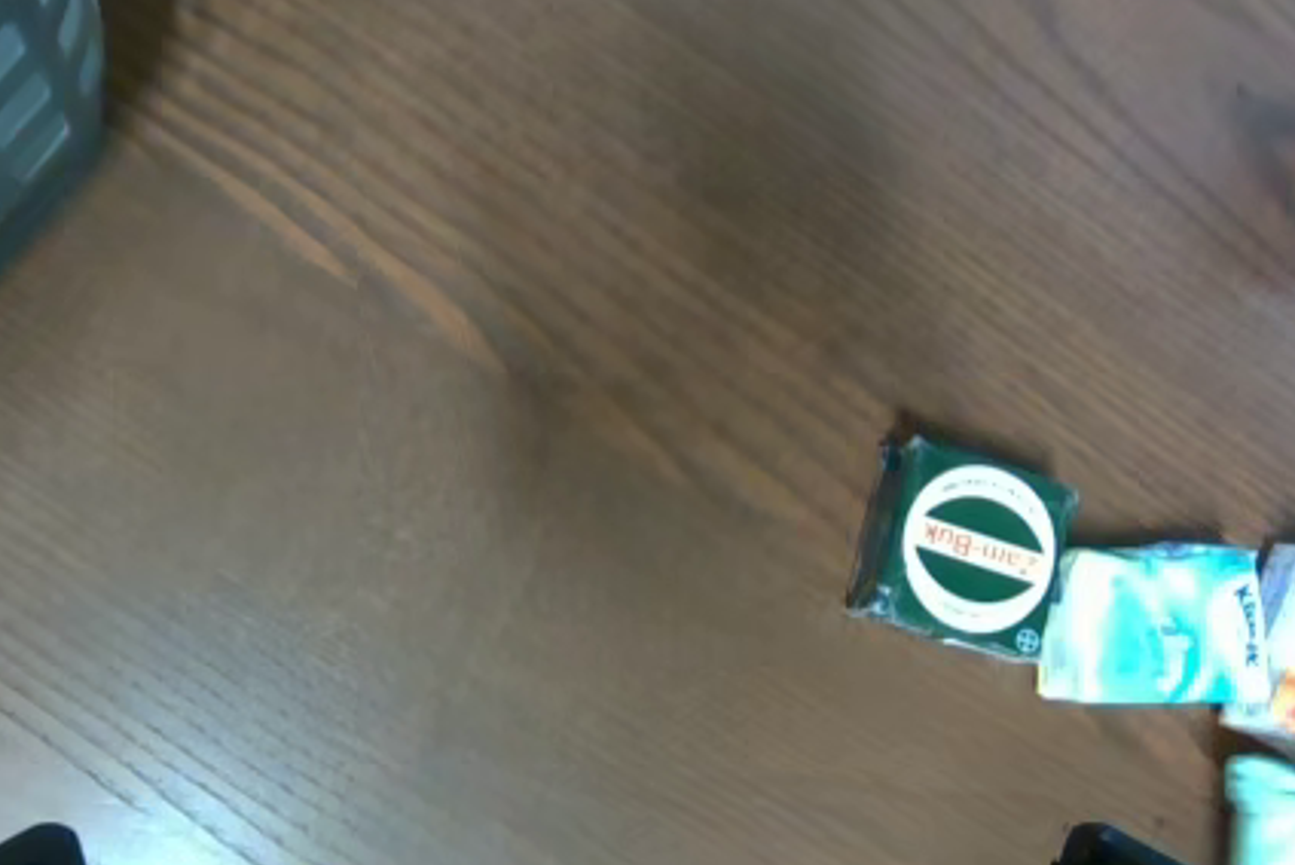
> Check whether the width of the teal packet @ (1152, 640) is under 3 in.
yes
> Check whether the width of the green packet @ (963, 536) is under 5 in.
yes
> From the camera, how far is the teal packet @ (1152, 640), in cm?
33.2
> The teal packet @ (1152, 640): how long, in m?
0.076
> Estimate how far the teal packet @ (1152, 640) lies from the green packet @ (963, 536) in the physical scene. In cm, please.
7.4
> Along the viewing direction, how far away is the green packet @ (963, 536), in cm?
33.0
